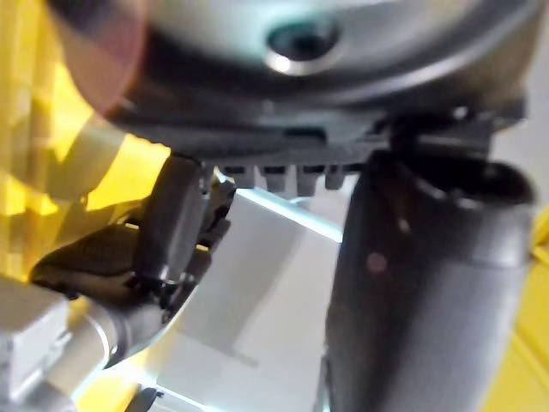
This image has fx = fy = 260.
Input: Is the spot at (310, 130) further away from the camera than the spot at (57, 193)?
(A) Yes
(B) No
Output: (B)
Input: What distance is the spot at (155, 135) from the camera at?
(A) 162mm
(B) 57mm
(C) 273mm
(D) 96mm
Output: (B)
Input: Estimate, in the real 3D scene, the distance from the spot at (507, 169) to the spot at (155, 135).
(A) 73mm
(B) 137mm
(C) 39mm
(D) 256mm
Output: (A)
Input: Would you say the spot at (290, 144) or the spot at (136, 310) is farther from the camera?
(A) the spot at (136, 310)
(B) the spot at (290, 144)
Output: (A)
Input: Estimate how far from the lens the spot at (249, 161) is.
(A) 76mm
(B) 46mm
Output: (A)
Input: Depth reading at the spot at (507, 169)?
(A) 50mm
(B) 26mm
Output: (A)
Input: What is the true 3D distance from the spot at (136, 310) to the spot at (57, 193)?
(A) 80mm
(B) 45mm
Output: (A)
